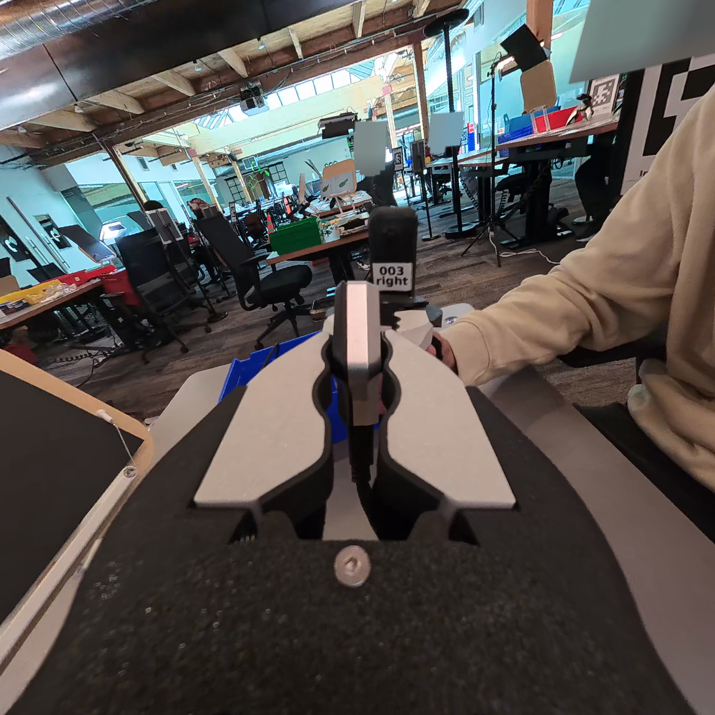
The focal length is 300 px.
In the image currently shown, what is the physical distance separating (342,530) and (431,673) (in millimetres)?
354

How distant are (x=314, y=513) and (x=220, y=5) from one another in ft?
15.06

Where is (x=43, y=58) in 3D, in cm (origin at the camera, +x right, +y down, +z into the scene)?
(-316.7, -301.4, 302.1)

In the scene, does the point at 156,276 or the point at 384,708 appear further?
the point at 156,276

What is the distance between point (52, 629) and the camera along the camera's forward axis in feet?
1.10

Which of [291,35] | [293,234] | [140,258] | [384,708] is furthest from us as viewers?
[291,35]

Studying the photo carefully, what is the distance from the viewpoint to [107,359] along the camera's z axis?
3.19 metres

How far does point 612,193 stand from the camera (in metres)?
0.64

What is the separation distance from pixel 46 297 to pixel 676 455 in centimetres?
343.4

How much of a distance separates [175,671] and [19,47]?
4.87 meters

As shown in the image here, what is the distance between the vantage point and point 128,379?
8.575ft

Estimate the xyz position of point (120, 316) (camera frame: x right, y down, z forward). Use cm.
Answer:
(-235.7, -40.5, 298.3)

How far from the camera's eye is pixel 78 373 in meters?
3.07

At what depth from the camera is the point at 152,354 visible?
299.4 centimetres

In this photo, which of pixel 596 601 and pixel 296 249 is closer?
pixel 596 601

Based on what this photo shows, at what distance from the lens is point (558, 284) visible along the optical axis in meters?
0.41

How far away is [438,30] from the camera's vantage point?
9.082 ft

